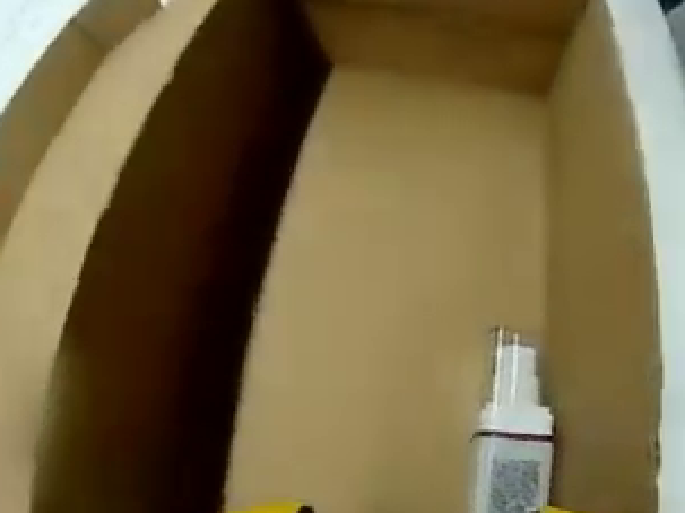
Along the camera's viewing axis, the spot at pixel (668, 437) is 0.16 metres out.
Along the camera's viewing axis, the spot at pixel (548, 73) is 0.23 metres out.
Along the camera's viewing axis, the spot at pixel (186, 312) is 0.17 metres out.
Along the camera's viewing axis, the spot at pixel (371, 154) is 0.23 metres out.
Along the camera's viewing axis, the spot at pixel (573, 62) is 0.20 metres out.
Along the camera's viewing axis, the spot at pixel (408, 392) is 0.18 metres out.
